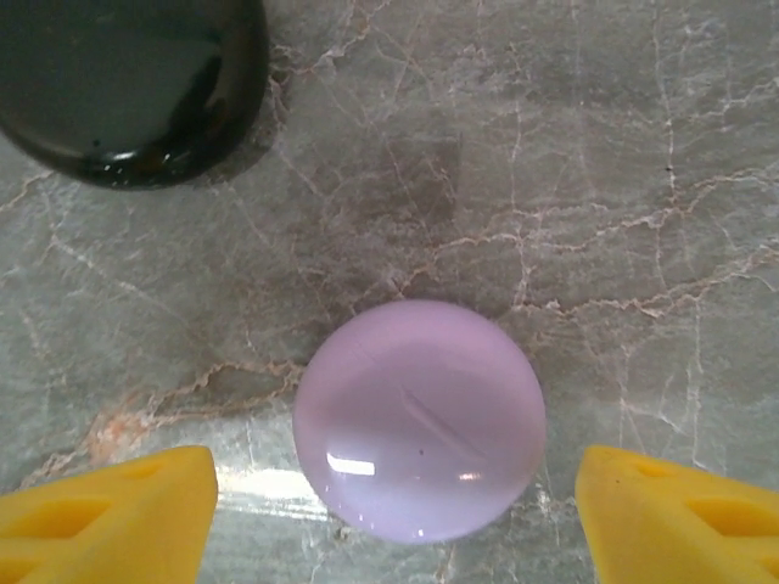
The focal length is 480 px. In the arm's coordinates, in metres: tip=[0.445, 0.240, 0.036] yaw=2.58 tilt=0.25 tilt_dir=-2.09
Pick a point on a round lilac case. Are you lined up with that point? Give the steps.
Round lilac case: pixel (420, 420)
Where the gripper would land: (396, 466)
Offset right in the image ≈ 0.005 m
Offset up in the image ≈ 0.013 m
Image right, in the arm's axes = (cos(yaw), sin(yaw)) = (cos(2.58), sin(2.58)) = (-0.846, 0.533)
Image up, in the arm's axes = (-sin(yaw), cos(yaw)) = (-0.533, -0.846)
Move = offset right * image right + offset up * image up = 0.005 * (-0.846, 0.533) + 0.013 * (-0.533, -0.846) = (-0.011, -0.008) m
Goal = tip + move = (0.445, 0.240) + (-0.011, -0.008) = (0.434, 0.232) m
Length of the move = sqrt((-0.011)^2 + (-0.008)^2) = 0.014 m
Lined up (within 0.02 m)? 0.014 < 0.02, so yes
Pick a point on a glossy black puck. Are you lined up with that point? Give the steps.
Glossy black puck: pixel (128, 85)
Where the gripper would land: (396, 466)
Offset right in the image ≈ -0.041 m
Offset up in the image ≈ 0.070 m
Image right, in the arm's axes = (cos(yaw), sin(yaw)) = (cos(2.58), sin(2.58)) = (-0.846, 0.533)
Image up, in the arm's axes = (-sin(yaw), cos(yaw)) = (-0.533, -0.846)
Move = offset right * image right + offset up * image up = -0.041 * (-0.846, 0.533) + 0.070 * (-0.533, -0.846) = (-0.003, -0.081) m
Goal = tip + move = (0.445, 0.240) + (-0.003, -0.081) = (0.442, 0.159) m
Length of the move = sqrt((-0.003)^2 + (-0.081)^2) = 0.081 m
Lined up (within 0.02 m)? 0.081 >= 0.02, so no
